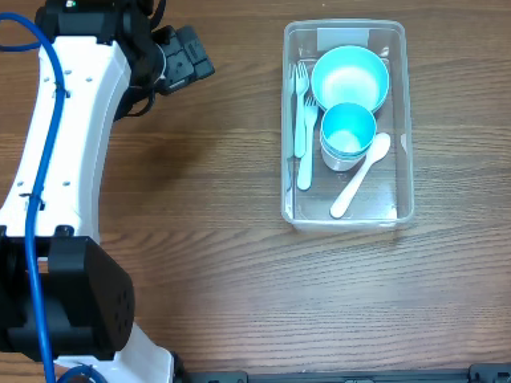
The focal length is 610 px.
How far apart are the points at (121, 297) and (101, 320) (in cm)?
4.1
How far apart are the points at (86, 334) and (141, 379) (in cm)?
17.6
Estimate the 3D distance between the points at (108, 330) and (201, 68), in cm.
35.8
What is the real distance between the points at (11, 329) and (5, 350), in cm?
2.3
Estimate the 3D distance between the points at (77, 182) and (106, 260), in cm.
6.2
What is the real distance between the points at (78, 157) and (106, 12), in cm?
13.8
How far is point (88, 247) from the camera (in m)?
0.419
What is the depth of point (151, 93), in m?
0.701
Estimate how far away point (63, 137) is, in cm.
46.3
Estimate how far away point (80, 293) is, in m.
0.426
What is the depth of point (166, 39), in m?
0.709
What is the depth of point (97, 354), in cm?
47.6
